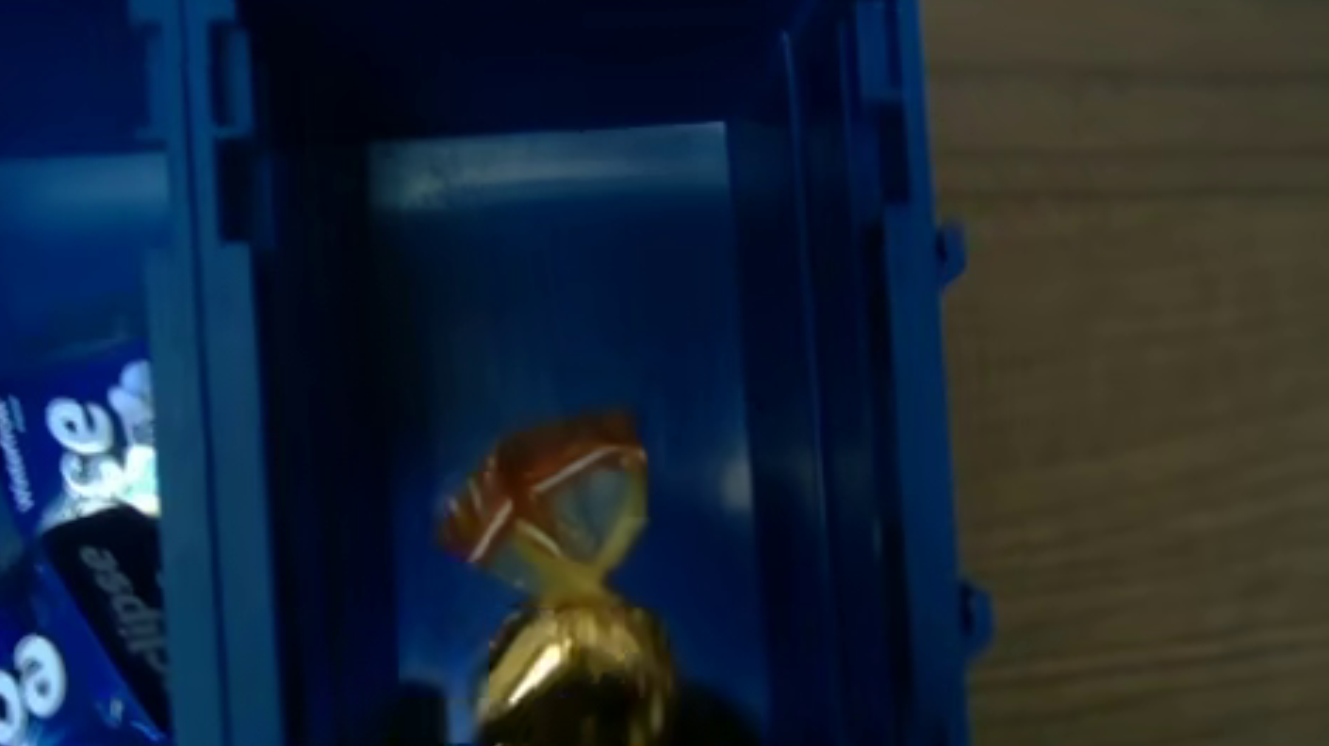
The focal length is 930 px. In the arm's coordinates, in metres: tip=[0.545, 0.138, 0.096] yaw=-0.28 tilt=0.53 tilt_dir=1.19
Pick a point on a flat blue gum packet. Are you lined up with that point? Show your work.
Flat blue gum packet: pixel (46, 648)
Going straight down, the gripper lands at: (577, 685)
Error right in the picture ≈ -0.082 m
Error up in the picture ≈ -0.009 m (as if seen from straight overhead; perspective puts the point's pixel above the landing spot)
Picture right, in the arm's axes = (cos(yaw), sin(yaw)) = (cos(-0.28), sin(-0.28)) = (0.961, -0.276)
Picture up, in the arm's axes = (-sin(yaw), cos(yaw)) = (0.276, 0.961)
Move = error right * picture right + error up * picture up = -0.082 * (0.961, -0.276) + (-0.009) * (0.276, 0.961) = (-0.081, 0.014) m
New position = tip + move = (0.545, 0.138) + (-0.081, 0.014) = (0.464, 0.152) m
Distance to move = sqrt((-0.081)^2 + 0.014^2) = 0.082 m
Lined up (within 0.02 m)? 0.082 >= 0.02, so no
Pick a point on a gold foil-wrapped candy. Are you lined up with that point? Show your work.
Gold foil-wrapped candy: pixel (578, 690)
Going straight down, the gripper lands at: (577, 685)
Error right in the picture ≈ -0.001 m
Error up in the picture ≈ 0.005 m
Picture right, in the arm's axes = (cos(yaw), sin(yaw)) = (cos(-0.28), sin(-0.28)) = (0.961, -0.276)
Picture up, in the arm's axes = (-sin(yaw), cos(yaw)) = (0.276, 0.961)
Move = error right * picture right + error up * picture up = -0.001 * (0.961, -0.276) + 0.005 * (0.276, 0.961) = (0.000, 0.005) m
New position = tip + move = (0.545, 0.138) + (0.000, 0.005) = (0.545, 0.143) m
Distance to move = sqrt(0.000^2 + 0.005^2) = 0.005 m
Lined up (within 0.02 m)? 0.005 < 0.02, so yes
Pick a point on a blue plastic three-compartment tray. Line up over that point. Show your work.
Blue plastic three-compartment tray: pixel (892, 394)
Going straight down, the gripper lands at: (577, 685)
Error right in the picture ≈ 0.043 m
Error up in the picture ≈ 0.034 m
Picture right, in the arm's axes = (cos(yaw), sin(yaw)) = (cos(-0.28), sin(-0.28)) = (0.961, -0.276)
Picture up, in the arm's axes = (-sin(yaw), cos(yaw)) = (0.276, 0.961)
Move = error right * picture right + error up * picture up = 0.043 * (0.961, -0.276) + 0.034 * (0.276, 0.961) = (0.051, 0.021) m
New position = tip + move = (0.545, 0.138) + (0.051, 0.021) = (0.596, 0.159) m
Distance to move = sqrt(0.051^2 + 0.021^2) = 0.055 m
Lined up before the move (within 0.02 m)? 0.055 >= 0.02, so no
